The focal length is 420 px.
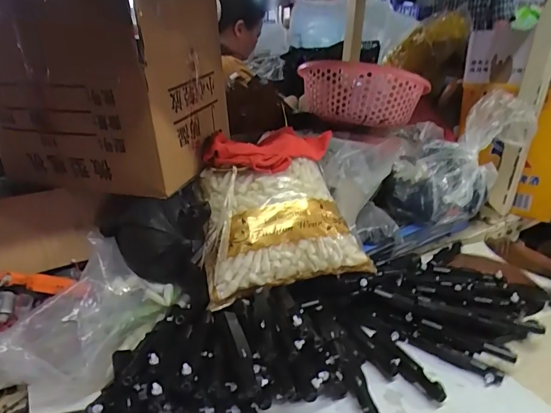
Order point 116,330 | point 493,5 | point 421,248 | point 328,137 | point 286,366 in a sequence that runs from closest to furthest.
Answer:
point 286,366 → point 116,330 → point 328,137 → point 421,248 → point 493,5

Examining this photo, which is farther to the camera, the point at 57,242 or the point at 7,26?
the point at 57,242

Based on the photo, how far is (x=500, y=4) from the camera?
211.0cm

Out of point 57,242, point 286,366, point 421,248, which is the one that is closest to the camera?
point 286,366

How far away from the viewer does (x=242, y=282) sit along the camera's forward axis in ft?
1.86

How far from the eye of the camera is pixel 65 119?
0.56 meters

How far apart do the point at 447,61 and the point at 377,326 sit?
0.74m

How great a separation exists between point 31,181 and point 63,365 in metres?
0.29

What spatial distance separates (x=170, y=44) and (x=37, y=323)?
0.40m

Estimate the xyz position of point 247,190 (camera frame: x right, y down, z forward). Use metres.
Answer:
(-0.041, -0.022, 0.604)

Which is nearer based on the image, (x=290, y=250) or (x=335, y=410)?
(x=335, y=410)

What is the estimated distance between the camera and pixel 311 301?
0.62 metres

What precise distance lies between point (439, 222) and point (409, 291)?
17.3 centimetres

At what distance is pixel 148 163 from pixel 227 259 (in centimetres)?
16.7

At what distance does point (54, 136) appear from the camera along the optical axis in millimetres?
571

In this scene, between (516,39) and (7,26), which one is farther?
(516,39)

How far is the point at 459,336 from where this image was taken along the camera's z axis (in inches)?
22.16

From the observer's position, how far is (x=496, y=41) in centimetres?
86.0

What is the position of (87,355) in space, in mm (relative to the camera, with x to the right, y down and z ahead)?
(-223, 176, 495)

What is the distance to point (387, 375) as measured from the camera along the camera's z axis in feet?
1.77

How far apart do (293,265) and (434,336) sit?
0.22 m

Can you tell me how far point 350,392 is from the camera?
1.666ft

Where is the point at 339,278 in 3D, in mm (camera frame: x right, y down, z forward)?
(95, 106, 619)
